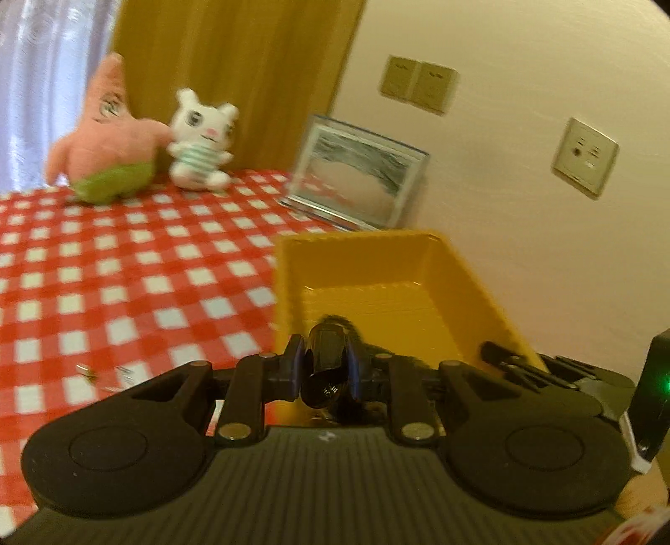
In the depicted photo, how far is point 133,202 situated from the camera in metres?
0.429

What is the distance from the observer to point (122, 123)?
0.362 m

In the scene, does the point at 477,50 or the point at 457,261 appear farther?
the point at 477,50

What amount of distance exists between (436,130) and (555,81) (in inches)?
9.18

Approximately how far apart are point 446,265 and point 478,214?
0.174 m

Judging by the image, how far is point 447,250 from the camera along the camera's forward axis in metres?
0.341

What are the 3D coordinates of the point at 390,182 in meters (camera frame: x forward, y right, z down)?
(0.493, 0.103, -0.135)

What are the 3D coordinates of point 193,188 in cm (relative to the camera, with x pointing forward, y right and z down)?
(49.6, -23.3, -13.4)

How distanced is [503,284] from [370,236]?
248 millimetres

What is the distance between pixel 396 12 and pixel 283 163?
0.438m

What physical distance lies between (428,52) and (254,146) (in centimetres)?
40.8

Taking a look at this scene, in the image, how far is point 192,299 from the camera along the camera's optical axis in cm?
31.0

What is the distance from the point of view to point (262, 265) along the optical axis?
0.396m

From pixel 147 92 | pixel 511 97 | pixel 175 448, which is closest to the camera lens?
pixel 175 448

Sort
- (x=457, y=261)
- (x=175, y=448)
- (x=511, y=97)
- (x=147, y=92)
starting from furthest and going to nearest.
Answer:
(x=147, y=92) → (x=511, y=97) → (x=457, y=261) → (x=175, y=448)

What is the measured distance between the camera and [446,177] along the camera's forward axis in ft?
1.606

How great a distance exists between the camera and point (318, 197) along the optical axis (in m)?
0.523

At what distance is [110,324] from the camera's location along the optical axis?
0.808 ft

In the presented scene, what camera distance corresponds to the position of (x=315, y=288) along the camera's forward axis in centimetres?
37.0

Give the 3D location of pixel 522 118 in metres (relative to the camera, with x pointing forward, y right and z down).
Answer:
(0.362, 0.290, -0.219)

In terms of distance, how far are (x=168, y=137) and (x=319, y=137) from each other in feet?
0.857

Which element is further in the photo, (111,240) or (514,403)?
(111,240)
